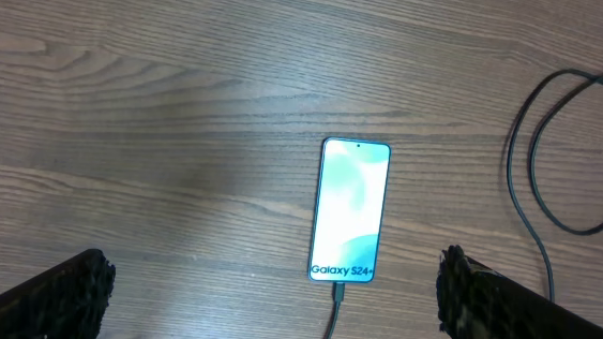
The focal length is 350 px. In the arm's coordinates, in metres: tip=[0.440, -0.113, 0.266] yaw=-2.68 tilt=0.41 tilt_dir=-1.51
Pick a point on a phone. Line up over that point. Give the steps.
Phone: pixel (356, 160)
Spot straight below the gripper: (234, 157)
Error right in the picture ≈ 0.129 m
Error up in the picture ≈ -0.003 m
Picture right, in the arm's axes = (cos(yaw), sin(yaw)) = (cos(-2.68), sin(-2.68)) = (-0.895, -0.445)
Picture up, in the arm's axes = (-sin(yaw), cos(yaw)) = (0.445, -0.895)
Move = error right × picture right + error up × picture up = 0.129 × (-0.895, -0.445) + (-0.003) × (0.445, -0.895) = (-0.117, -0.055) m
Goal = tip + move = (0.440, -0.113) + (-0.117, -0.055) = (0.323, -0.168) m
Length of the move = √((-0.117)² + (-0.055)²) = 0.129 m
Already lined up (within 0.02 m)? 0.129 ≥ 0.02, so no
